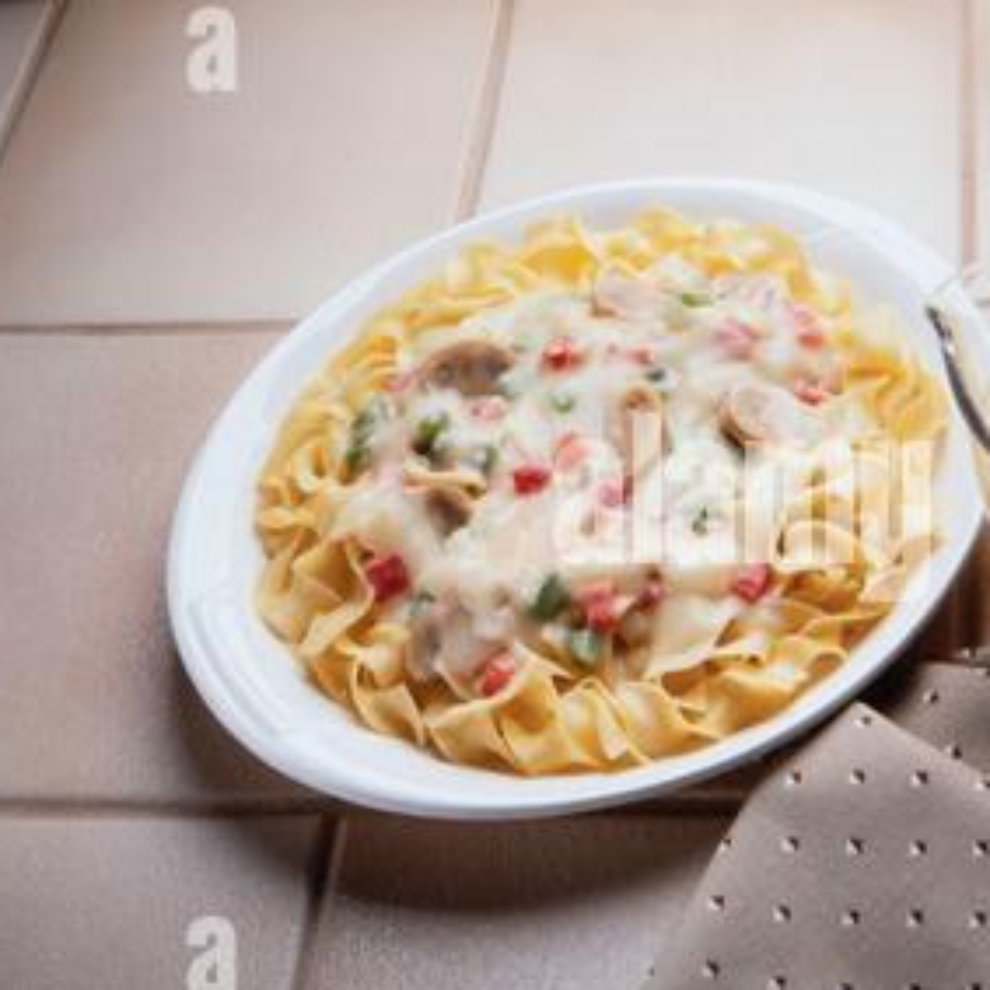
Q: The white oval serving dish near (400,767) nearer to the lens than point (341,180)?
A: yes
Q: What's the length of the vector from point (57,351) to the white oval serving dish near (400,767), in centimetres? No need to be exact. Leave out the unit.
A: 29
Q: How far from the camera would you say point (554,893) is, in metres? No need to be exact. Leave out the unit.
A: 0.77
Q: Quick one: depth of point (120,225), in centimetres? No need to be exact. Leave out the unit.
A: 101
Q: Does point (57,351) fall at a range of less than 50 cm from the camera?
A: no
